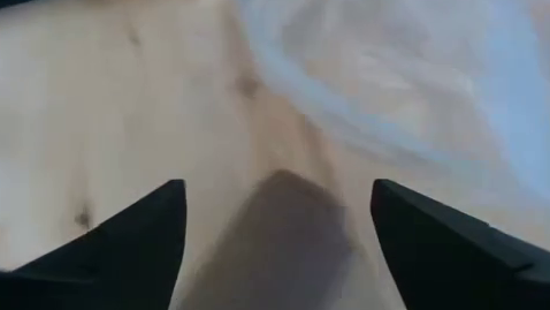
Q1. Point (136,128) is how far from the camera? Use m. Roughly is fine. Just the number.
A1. 0.21

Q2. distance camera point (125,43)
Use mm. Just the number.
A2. 241

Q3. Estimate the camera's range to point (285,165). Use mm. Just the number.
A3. 191

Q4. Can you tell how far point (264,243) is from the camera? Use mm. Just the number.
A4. 174

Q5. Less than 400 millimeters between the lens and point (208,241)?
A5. Yes

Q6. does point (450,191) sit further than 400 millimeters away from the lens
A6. No

